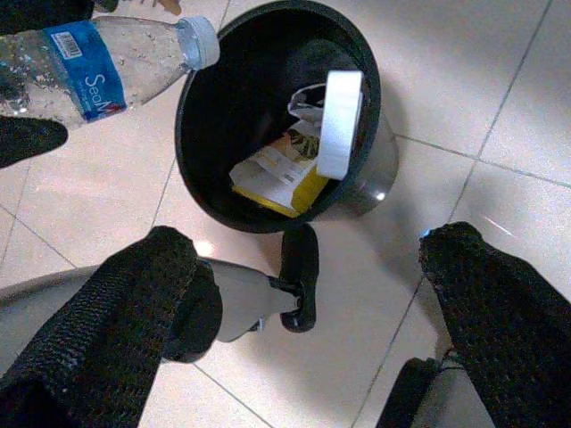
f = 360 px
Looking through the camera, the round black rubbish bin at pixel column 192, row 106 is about 453 millimeters away.
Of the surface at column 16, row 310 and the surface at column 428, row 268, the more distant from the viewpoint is the surface at column 16, row 310.
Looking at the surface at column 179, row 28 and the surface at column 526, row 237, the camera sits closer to the surface at column 179, row 28.
